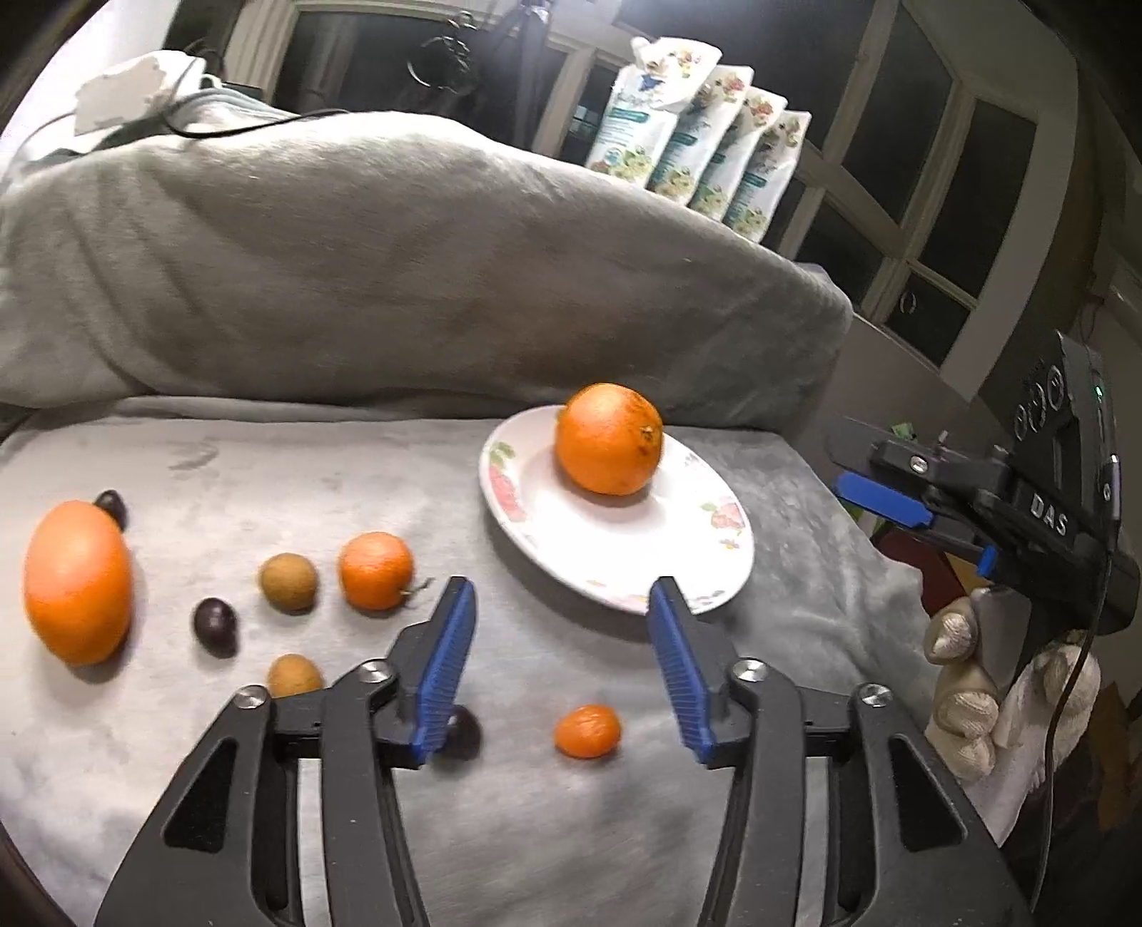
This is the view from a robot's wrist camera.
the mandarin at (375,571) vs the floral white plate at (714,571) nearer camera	the mandarin
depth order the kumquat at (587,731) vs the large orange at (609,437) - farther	the large orange
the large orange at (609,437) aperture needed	7cm
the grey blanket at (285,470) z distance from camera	23cm
